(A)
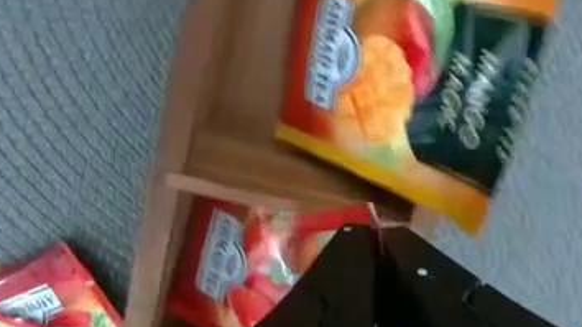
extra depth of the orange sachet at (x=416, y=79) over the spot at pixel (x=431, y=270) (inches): 2.0
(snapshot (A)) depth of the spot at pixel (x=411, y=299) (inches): 3.0
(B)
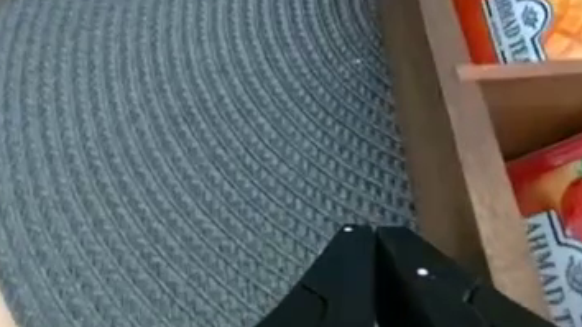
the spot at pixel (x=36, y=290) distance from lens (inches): 5.8
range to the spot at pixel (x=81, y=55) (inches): 7.6
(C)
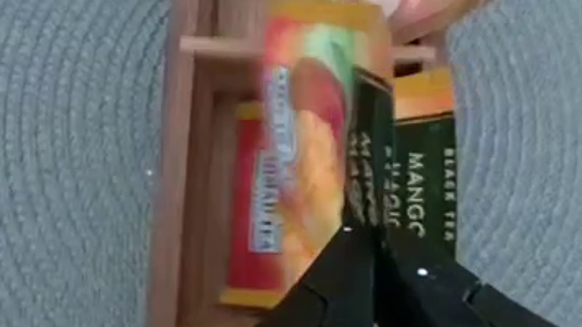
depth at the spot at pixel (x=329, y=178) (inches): 4.7
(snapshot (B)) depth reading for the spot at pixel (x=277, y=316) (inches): 2.7
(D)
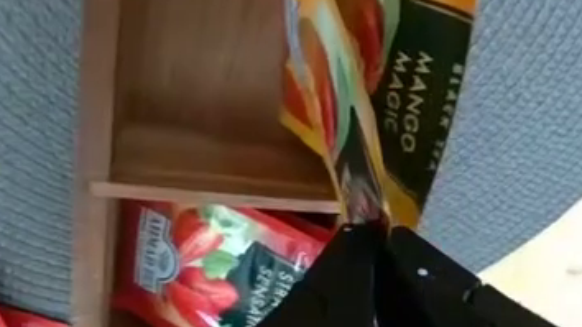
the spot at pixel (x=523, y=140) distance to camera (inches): 9.0
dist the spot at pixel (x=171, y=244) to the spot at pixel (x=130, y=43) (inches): 2.7
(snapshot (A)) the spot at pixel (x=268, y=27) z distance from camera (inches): 6.5
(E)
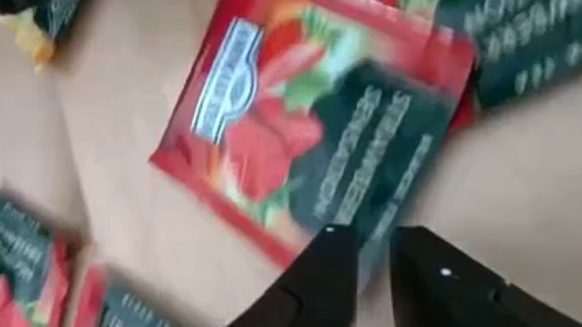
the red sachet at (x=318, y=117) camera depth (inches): 5.2
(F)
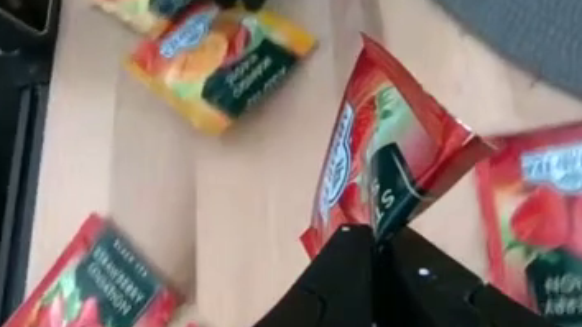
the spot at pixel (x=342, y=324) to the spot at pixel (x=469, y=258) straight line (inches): 5.6
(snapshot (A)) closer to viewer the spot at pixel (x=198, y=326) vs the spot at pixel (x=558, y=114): spot at pixel (x=198, y=326)
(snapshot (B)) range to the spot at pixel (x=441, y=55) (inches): 4.9
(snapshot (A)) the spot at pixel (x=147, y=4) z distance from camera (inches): 6.8
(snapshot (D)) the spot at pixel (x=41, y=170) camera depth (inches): 7.7
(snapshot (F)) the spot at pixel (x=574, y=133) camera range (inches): 7.4
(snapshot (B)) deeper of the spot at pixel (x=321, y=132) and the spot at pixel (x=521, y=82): spot at pixel (x=321, y=132)
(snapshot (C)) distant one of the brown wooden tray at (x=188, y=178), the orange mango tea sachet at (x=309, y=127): brown wooden tray
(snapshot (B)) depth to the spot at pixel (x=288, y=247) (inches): 5.9
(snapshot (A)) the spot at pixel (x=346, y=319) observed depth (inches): 2.6
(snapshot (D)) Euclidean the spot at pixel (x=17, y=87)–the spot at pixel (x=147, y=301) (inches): 3.4
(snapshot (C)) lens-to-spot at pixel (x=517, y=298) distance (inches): 7.3
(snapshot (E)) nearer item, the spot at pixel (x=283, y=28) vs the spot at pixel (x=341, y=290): spot at pixel (x=341, y=290)
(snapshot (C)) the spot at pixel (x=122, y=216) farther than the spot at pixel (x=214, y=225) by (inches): 1.1
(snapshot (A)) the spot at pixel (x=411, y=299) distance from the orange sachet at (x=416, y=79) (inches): 2.8
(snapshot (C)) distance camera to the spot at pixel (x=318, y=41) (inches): 4.8
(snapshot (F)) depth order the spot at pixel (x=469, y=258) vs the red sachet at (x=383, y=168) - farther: spot at pixel (x=469, y=258)
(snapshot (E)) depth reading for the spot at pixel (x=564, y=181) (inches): 4.0
